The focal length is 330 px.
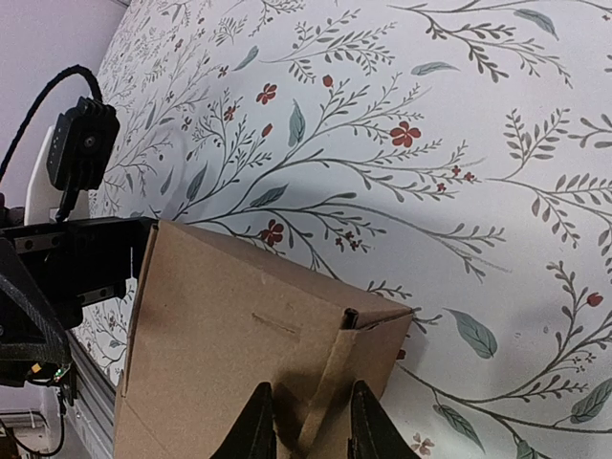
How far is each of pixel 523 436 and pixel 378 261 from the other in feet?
0.336

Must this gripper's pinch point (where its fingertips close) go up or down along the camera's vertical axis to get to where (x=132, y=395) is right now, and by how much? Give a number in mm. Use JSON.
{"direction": "down", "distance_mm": 32}

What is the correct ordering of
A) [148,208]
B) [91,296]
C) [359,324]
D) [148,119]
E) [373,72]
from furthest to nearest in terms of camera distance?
[148,119]
[148,208]
[91,296]
[373,72]
[359,324]

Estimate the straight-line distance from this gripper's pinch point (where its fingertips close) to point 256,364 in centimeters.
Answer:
2.0

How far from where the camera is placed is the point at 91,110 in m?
0.146

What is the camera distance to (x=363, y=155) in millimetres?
157

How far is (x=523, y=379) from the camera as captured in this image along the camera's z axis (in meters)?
0.099

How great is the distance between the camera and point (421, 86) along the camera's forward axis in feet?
0.474

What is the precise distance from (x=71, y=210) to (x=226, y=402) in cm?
16.1

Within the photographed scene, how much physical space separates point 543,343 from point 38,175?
0.891 feet

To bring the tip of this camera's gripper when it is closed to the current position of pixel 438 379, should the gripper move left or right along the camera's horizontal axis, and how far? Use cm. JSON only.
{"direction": "right", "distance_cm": 5.3}

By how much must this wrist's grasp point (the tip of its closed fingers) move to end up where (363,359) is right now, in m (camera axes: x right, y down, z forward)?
(0.016, -0.013, 0.000)

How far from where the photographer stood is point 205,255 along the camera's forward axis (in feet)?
0.384

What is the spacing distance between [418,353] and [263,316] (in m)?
0.072

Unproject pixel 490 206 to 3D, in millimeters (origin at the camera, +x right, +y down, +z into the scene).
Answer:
(75, -9, 119)

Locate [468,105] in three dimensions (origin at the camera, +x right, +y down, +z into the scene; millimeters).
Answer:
(73, -56, 130)

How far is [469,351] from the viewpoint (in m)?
0.114

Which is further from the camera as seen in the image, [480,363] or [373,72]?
[373,72]

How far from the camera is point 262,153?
0.198 m

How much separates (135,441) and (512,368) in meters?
0.182

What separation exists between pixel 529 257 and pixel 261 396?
10.8 centimetres

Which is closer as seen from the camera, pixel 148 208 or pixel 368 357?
pixel 368 357

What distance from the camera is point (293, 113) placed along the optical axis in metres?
0.189

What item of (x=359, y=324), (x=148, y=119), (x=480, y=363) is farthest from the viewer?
(x=148, y=119)

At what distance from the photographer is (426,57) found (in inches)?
5.69

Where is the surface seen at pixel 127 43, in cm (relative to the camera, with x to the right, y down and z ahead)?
(-31.9, -32.7, 45.5)

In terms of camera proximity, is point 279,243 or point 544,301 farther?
point 279,243
